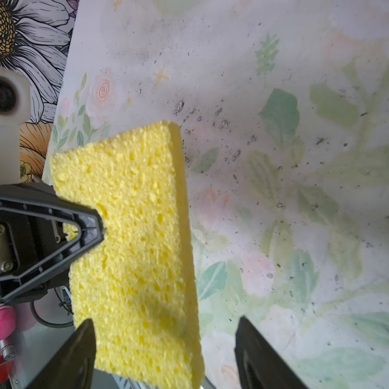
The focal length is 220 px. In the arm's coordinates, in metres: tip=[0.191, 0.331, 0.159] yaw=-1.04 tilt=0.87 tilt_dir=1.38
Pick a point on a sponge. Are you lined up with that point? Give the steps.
Sponge: pixel (135, 236)
Spot straight below the gripper: (182, 318)
Offset right in the picture ≈ -0.019 m
Offset up in the picture ≈ 0.037 m
Picture right, in the arm's axes = (cos(yaw), sin(yaw)) = (cos(-1.04), sin(-1.04)) = (0.506, -0.862)
Picture up, in the arm's axes = (-sin(yaw), cos(yaw)) = (0.862, 0.506)
Move = offset right × picture right + offset up × picture up = -0.019 × (0.506, -0.862) + 0.037 × (0.862, 0.506) = (0.022, 0.035) m
Goal = tip + move = (0.191, 0.331) + (0.022, 0.035) = (0.213, 0.366) m
Distance to move = √(0.022² + 0.035²) = 0.041 m
Lined up (within 0.02 m)? 0.041 ≥ 0.02, so no
